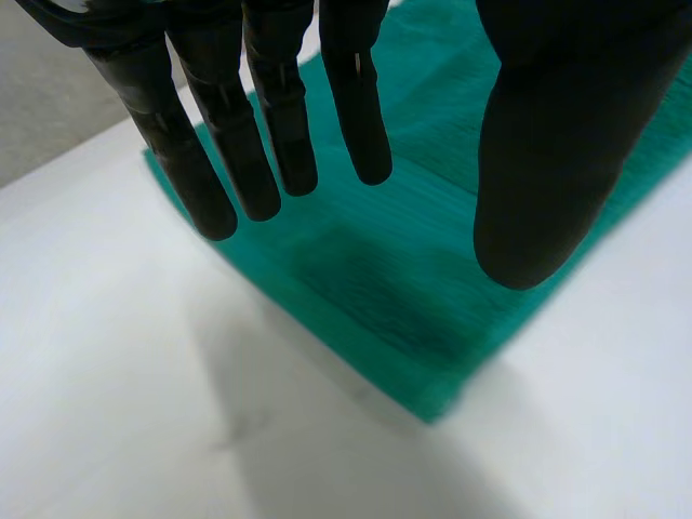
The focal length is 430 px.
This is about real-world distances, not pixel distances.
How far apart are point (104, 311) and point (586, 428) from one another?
257 millimetres

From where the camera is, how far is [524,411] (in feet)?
0.45

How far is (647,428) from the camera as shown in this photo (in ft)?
0.41

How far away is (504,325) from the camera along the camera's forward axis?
0.529 ft

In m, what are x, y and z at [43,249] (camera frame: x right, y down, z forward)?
(-0.259, -0.012, 0.359)

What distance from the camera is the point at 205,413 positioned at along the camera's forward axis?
0.579 ft

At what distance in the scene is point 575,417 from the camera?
0.13 meters

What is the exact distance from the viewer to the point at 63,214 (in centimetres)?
40.3

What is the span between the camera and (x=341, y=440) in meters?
0.15

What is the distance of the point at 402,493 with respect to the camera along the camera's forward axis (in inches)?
5.16

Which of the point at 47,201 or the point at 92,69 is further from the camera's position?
the point at 92,69

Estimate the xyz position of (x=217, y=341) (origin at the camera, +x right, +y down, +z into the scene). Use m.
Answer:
(-0.063, 0.038, 0.207)

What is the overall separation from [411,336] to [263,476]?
0.07 meters

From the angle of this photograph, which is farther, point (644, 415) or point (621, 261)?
point (621, 261)

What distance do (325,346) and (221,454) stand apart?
58mm

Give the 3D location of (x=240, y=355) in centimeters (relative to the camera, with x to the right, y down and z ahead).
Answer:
(-4.9, 4.2, 19.5)

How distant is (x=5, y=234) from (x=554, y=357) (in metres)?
0.50

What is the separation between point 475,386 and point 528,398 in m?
0.02

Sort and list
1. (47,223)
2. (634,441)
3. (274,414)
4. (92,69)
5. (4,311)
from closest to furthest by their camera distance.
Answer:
(634,441), (274,414), (4,311), (47,223), (92,69)

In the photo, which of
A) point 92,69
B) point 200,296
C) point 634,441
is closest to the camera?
point 634,441

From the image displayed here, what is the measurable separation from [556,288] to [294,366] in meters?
0.11

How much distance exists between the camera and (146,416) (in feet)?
0.61

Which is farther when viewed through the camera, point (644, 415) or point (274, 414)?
point (274, 414)
